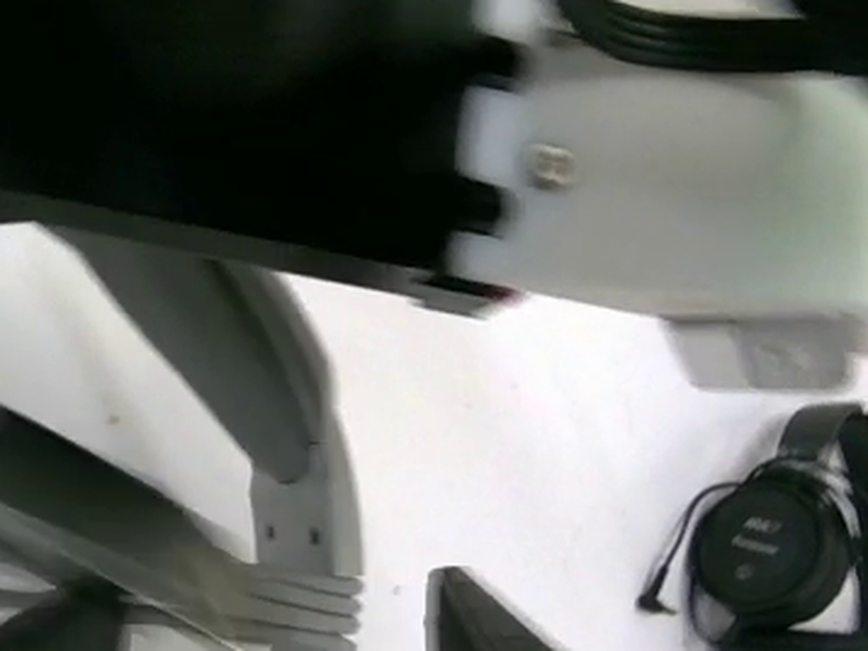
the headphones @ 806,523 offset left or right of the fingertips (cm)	right by 23.5
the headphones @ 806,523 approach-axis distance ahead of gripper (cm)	18.3
